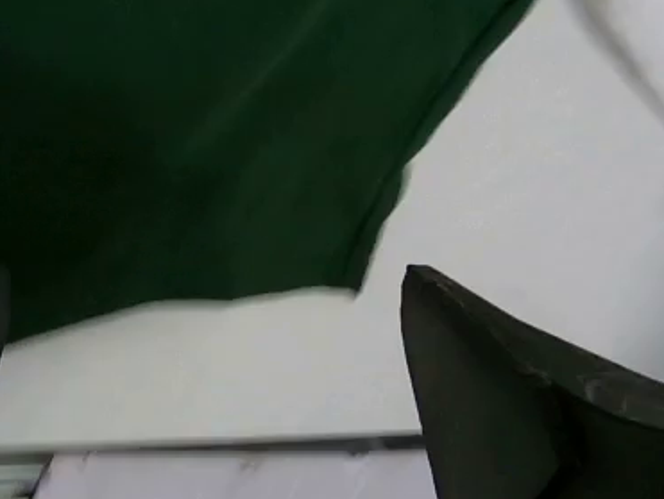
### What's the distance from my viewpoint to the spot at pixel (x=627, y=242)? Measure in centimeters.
approx. 39.2 cm

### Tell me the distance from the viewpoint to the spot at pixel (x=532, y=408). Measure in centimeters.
approx. 8.9 cm

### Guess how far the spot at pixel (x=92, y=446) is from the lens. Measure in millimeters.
approx. 269 mm

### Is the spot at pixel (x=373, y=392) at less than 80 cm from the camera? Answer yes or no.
yes

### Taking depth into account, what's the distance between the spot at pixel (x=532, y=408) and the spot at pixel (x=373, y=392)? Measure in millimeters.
approx. 265 mm

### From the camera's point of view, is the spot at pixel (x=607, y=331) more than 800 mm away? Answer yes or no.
no

